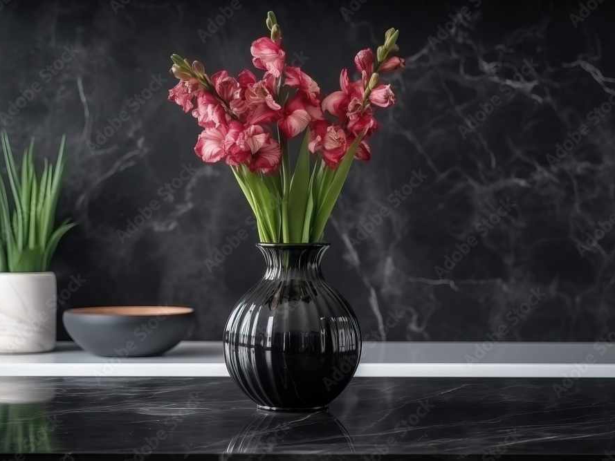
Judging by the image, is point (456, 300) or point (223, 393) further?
point (456, 300)

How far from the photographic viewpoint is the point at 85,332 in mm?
1439

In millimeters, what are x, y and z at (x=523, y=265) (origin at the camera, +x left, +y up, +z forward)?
(-527, -86, 1693)

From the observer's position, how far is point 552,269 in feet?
5.55

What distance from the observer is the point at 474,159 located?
5.57ft

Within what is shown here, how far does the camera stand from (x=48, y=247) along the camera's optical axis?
1.58 meters

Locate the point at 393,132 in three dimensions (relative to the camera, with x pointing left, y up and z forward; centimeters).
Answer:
(-21, 24, 170)

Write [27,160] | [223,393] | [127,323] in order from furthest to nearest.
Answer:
1. [27,160]
2. [127,323]
3. [223,393]

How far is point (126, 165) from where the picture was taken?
67.3 inches

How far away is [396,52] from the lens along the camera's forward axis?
5.68 ft

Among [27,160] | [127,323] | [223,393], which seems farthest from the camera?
[27,160]

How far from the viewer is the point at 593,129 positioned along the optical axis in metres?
1.70

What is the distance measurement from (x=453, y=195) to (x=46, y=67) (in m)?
1.05

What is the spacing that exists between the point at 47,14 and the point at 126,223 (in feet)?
1.81

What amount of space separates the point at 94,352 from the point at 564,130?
121 cm

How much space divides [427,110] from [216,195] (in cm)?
56

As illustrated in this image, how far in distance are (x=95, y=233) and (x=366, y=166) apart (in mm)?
688

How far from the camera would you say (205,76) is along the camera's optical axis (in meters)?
0.84

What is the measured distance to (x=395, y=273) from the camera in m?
1.70

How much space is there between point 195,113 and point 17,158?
39.4 inches

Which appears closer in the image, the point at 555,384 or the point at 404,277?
the point at 555,384

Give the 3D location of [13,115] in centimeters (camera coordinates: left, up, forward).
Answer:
(73, 29, 171)
